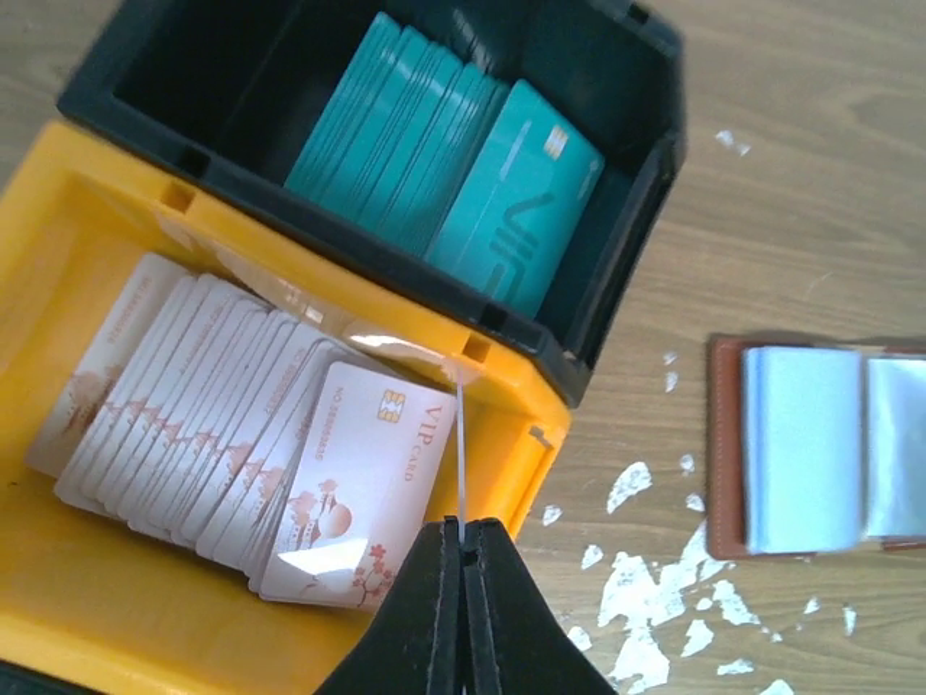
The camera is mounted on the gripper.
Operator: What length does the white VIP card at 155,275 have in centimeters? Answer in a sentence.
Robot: It's 8.6 cm long.
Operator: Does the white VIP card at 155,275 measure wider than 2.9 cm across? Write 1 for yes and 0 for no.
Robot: 0
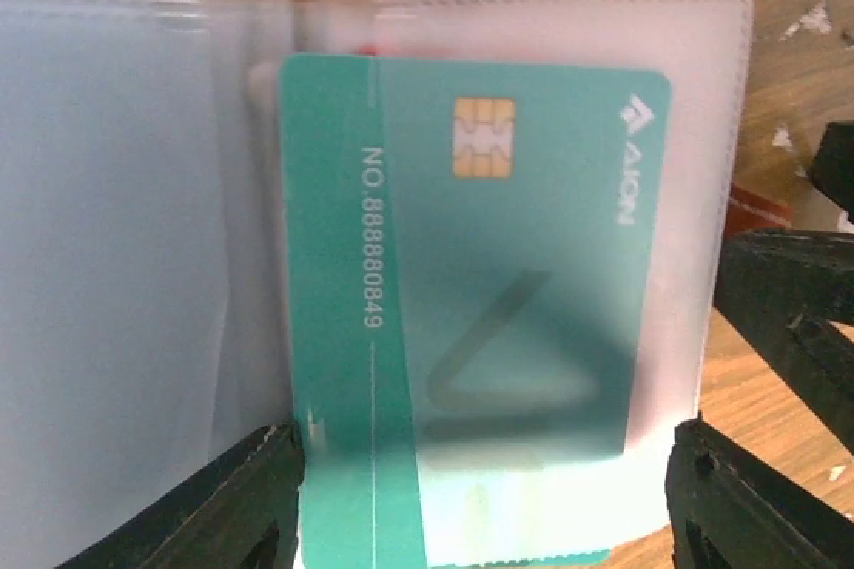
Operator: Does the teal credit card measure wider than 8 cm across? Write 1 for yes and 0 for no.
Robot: 0
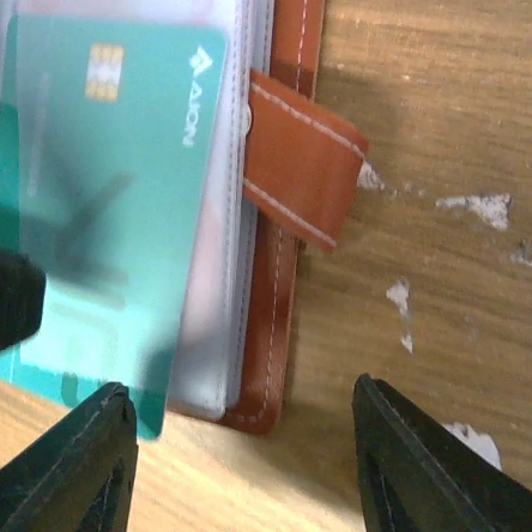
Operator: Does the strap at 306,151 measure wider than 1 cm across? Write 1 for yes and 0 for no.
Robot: 1
